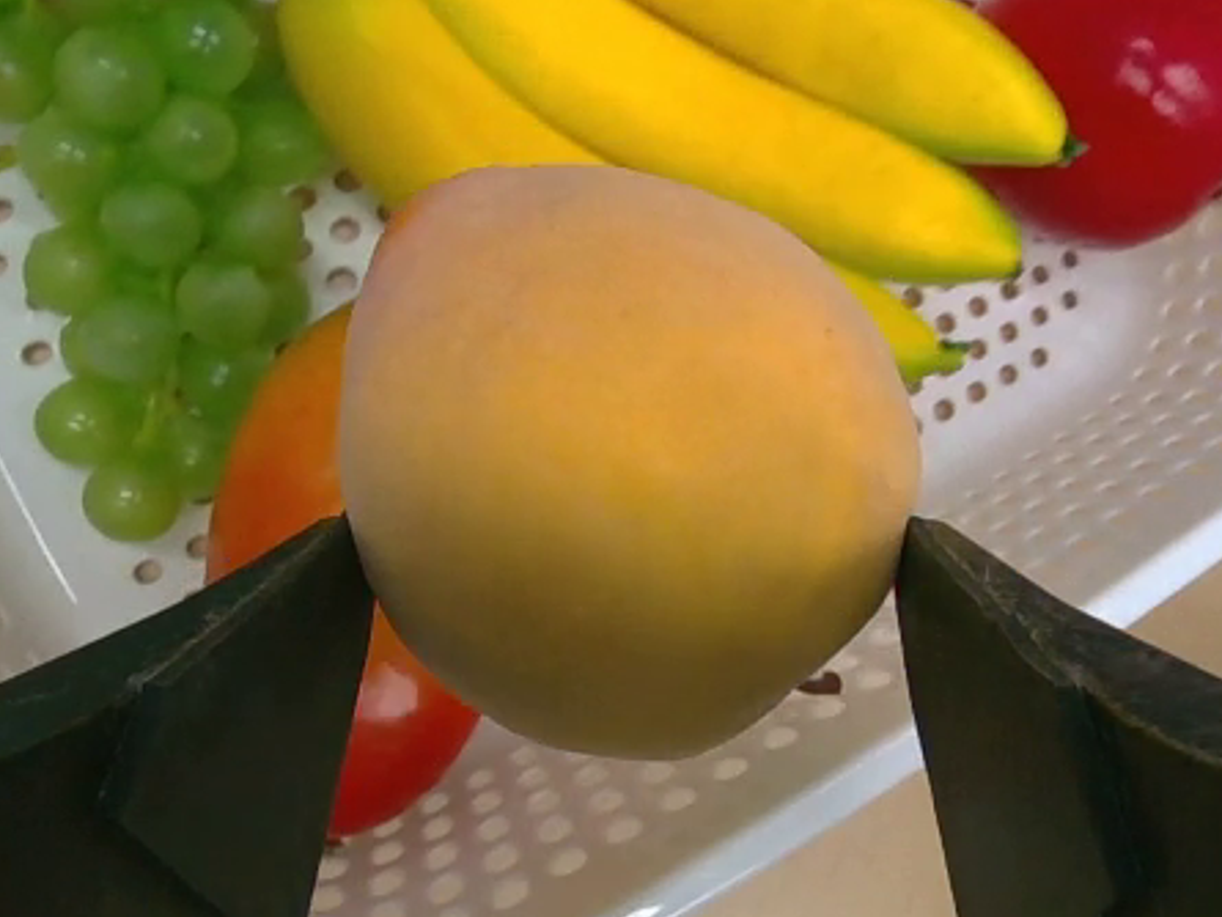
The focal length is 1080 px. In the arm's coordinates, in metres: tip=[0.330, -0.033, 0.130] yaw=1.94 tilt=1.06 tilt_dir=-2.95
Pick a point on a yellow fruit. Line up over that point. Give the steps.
Yellow fruit: pixel (630, 448)
Going straight down, the gripper lands at: (635, 541)
Offset right in the picture ≈ -0.011 m
Offset up in the picture ≈ 0.007 m
Picture right, in the arm's axes = (cos(yaw), sin(yaw)) = (cos(1.94), sin(1.94)) = (-0.361, 0.933)
Picture up, in the arm's axes = (-sin(yaw), cos(yaw)) = (-0.933, -0.361)
Move = offset right · picture right + offset up · picture up = -0.011 · (-0.361, 0.933) + 0.007 · (-0.933, -0.361) = (-0.003, -0.013) m
New position = tip + move = (0.330, -0.033) + (-0.003, -0.013) = (0.327, -0.046) m
Length of the move = √((-0.003)² + (-0.013)²) = 0.013 m
Lined up before the move (within 0.02 m)? 0.013 < 0.02, so yes
